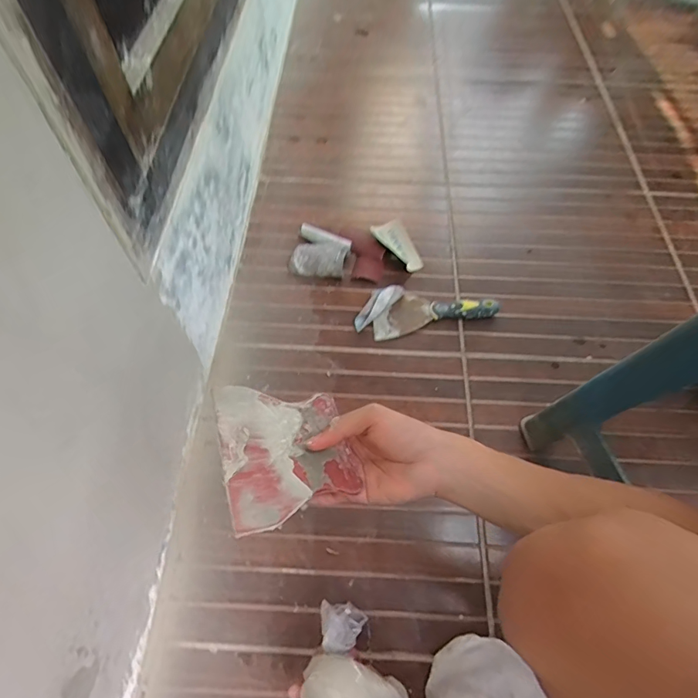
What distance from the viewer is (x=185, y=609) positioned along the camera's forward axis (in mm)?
537

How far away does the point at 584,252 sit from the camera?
2.730 ft

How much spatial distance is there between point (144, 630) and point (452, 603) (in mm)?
350

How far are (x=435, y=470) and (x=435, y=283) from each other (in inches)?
19.83

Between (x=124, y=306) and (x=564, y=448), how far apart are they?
0.55 meters

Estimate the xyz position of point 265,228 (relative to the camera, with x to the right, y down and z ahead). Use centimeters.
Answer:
(-15.4, -22.1, 85.7)

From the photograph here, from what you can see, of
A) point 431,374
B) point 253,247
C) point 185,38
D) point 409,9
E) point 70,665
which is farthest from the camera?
point 409,9

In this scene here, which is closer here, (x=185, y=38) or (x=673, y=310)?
(x=185, y=38)

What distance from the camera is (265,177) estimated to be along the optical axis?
36.95 inches

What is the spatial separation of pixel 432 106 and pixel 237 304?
2.269ft

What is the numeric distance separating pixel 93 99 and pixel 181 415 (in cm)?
36.3

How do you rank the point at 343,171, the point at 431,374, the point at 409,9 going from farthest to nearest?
the point at 409,9
the point at 343,171
the point at 431,374

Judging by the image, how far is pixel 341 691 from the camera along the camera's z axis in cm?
33.9

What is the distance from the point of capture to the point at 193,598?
0.54m

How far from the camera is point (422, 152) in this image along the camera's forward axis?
37.76 inches

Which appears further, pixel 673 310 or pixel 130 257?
pixel 673 310

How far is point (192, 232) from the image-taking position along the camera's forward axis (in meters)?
0.61

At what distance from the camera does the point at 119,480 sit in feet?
1.52

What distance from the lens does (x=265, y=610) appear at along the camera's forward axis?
0.54 meters

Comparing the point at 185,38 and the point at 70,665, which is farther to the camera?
the point at 185,38

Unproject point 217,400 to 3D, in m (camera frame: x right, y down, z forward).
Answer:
(-0.109, 0.043, 0.385)

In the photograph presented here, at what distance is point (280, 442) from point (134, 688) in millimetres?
346

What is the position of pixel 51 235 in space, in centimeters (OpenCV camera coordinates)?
(-21.9, -8.3, 34.3)
